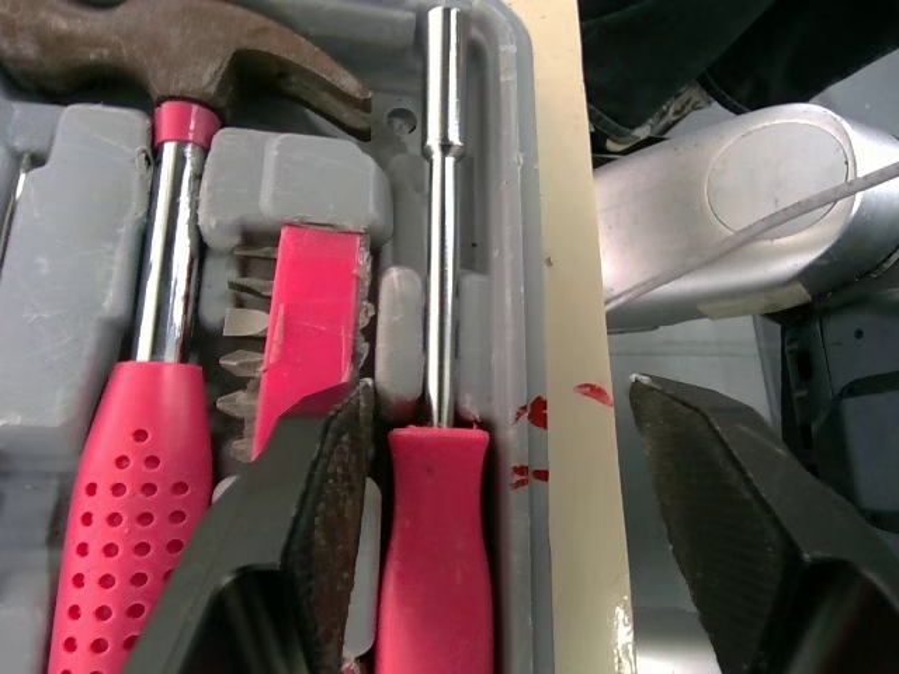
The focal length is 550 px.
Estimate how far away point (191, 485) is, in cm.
9.3
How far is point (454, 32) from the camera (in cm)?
12.1
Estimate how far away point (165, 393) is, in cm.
9.5
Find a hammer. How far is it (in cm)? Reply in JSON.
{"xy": [191, 52], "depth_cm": 11.0}
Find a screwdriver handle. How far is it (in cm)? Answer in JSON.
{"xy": [436, 610], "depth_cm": 9.4}
